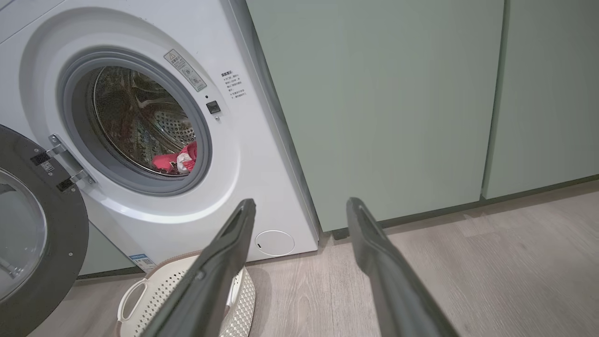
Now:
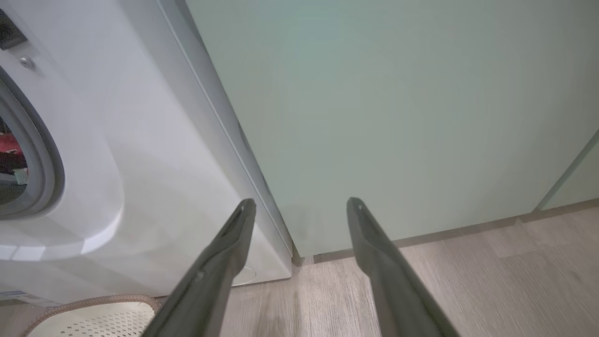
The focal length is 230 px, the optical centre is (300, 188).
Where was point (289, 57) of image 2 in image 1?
[314, 115]
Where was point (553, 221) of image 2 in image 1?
[510, 213]
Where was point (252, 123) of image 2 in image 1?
[298, 142]
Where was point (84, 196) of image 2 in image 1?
[213, 181]
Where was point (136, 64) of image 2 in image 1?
[259, 119]
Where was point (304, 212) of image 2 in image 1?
[323, 193]
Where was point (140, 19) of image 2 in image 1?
[263, 105]
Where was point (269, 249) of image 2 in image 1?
[303, 220]
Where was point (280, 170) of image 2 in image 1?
[310, 166]
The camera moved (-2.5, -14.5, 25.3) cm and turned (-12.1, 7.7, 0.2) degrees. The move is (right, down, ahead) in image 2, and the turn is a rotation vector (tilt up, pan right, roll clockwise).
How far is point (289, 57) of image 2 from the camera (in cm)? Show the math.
Match in image 1: (314, 115)
Lens distortion: small
Without the rotation = (314, 115) rotated by (12.1, -7.7, -0.2) degrees = (282, 57)
Parallax in x = 282 − 289 = -7 px, too small to triangulate
Depth ≈ 18.2 cm
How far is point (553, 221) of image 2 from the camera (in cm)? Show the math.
Match in image 1: (510, 213)
Lens distortion: too large to triangulate
Depth ≈ 46.5 cm
